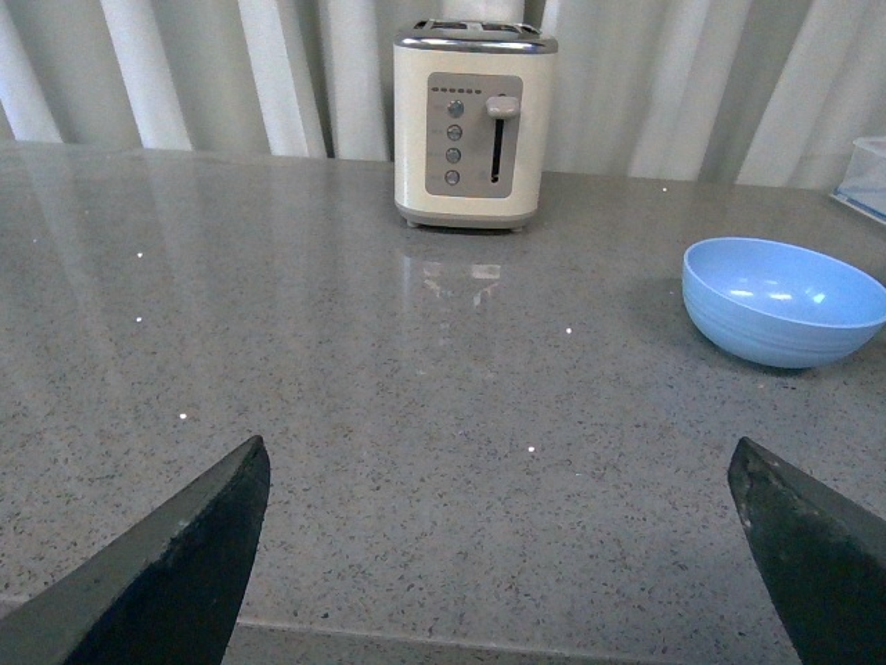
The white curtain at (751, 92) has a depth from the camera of 731 mm.
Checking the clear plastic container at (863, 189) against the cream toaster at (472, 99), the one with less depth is the cream toaster.
